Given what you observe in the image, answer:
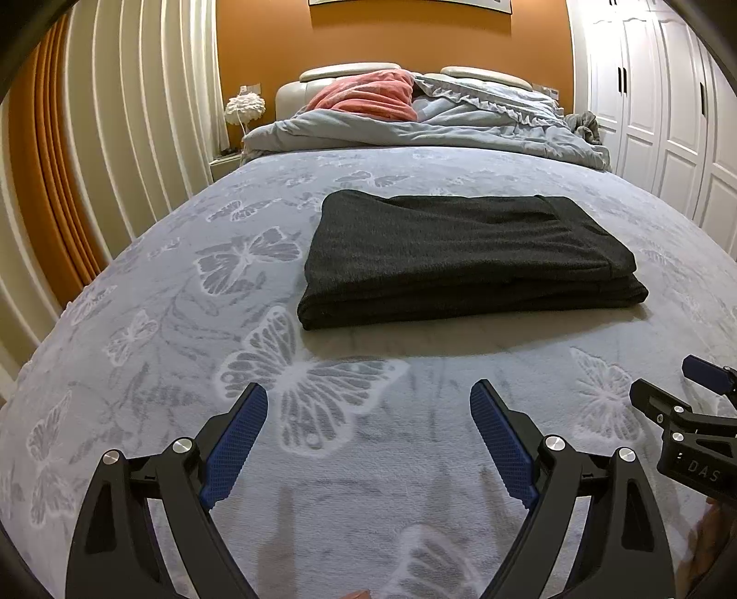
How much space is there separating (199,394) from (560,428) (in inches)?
8.44

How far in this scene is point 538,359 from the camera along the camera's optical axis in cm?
15.9

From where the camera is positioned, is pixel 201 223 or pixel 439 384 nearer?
pixel 439 384

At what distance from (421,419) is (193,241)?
376mm

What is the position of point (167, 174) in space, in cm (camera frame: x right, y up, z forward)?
(-109.5, 71.5, 111.7)

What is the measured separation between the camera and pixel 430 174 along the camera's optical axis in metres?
0.523

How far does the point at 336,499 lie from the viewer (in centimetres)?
10.6

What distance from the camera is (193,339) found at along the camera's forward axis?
0.189 meters

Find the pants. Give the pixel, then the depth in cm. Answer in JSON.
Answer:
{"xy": [461, 258], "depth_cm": 18.1}

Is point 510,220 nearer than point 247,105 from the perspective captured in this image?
Yes

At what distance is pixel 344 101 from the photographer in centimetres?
96.2

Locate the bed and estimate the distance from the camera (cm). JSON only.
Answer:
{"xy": [138, 368], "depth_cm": 16.5}

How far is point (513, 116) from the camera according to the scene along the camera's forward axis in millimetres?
1025

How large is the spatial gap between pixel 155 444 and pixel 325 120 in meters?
1.101

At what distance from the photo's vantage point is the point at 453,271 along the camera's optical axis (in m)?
0.172

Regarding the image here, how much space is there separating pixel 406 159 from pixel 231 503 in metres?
0.762

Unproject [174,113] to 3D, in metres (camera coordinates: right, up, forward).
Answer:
(-1.115, 1.098, 1.036)

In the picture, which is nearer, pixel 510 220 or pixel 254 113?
pixel 510 220

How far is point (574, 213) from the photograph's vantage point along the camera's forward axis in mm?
244
